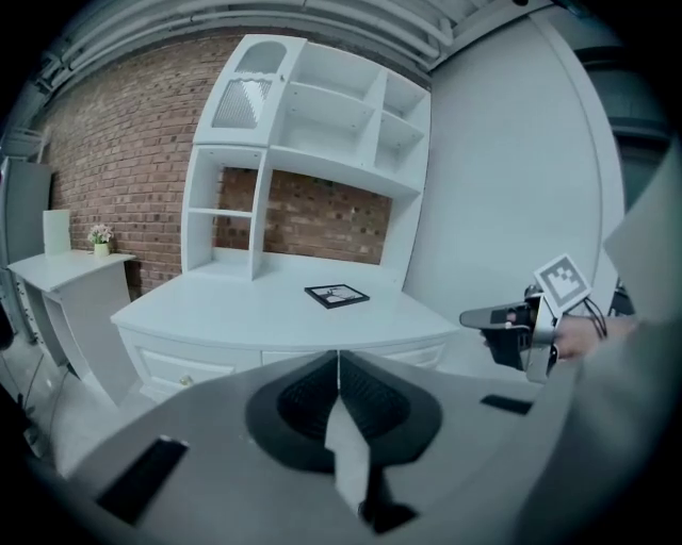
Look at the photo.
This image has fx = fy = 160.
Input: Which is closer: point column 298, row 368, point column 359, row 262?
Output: point column 298, row 368
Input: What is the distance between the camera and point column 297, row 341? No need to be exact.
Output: 314 mm
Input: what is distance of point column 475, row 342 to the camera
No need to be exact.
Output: 643 mm
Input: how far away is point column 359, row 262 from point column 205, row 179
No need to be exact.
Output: 940 mm
